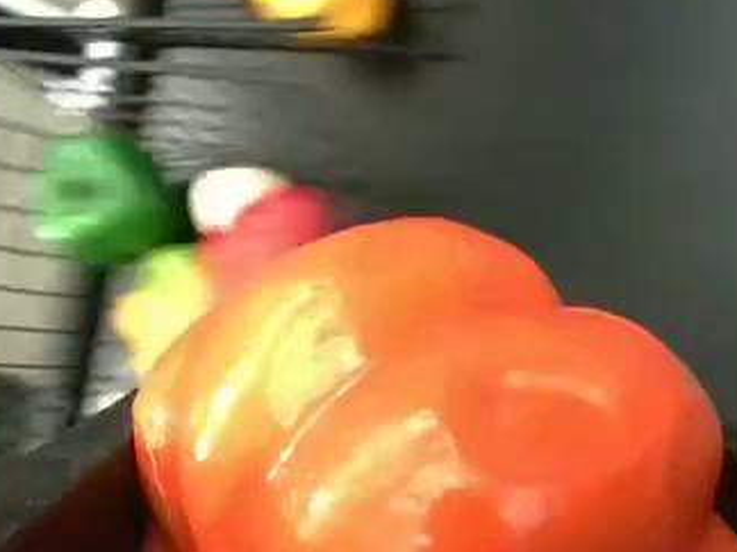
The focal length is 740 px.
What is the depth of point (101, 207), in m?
0.419
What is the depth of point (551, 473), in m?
0.064
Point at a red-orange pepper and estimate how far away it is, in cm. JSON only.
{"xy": [437, 482], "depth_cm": 6.4}
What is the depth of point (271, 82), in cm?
44.4
